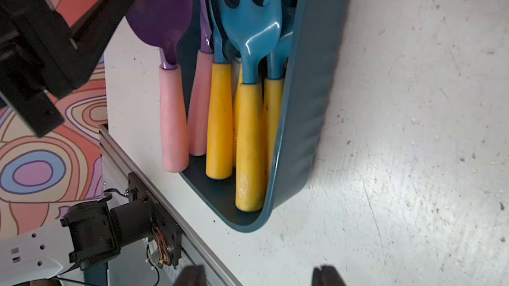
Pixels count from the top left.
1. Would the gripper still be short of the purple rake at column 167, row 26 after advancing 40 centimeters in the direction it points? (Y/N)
N
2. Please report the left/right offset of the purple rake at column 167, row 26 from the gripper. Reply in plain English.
Measured left/right from the fingertips, the purple rake at column 167, row 26 sits 7.9 centimeters left.
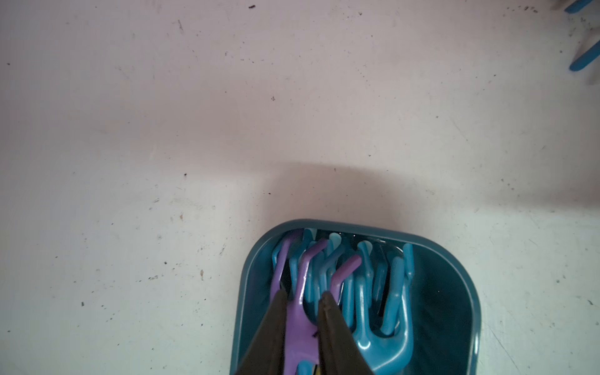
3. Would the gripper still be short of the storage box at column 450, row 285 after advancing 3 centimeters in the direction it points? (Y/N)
Y
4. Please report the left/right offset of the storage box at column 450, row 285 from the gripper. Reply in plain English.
Measured left/right from the fingertips, the storage box at column 450, row 285 sits 10.9 centimeters right.
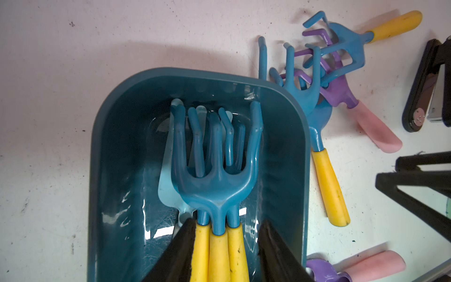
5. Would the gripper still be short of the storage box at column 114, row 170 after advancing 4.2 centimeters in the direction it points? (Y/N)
N
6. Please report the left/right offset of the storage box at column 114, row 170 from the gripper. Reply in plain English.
Measured left/right from the fingertips, the storage box at column 114, row 170 sits 8.2 centimeters left.
